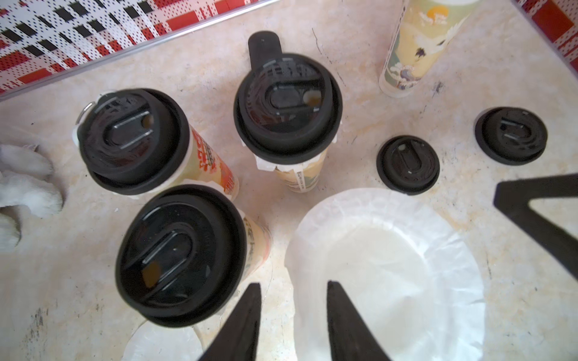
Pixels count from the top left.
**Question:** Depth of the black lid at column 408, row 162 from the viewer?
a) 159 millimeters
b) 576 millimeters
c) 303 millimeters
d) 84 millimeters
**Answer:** c) 303 millimeters

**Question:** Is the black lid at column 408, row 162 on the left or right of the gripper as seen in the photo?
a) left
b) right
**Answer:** b) right

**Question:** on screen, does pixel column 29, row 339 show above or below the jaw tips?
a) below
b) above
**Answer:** a) below

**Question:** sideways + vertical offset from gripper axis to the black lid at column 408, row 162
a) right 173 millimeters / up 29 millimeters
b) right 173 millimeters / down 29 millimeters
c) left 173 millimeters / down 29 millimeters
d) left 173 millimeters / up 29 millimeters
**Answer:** b) right 173 millimeters / down 29 millimeters

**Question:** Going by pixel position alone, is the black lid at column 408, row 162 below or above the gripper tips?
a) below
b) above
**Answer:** b) above

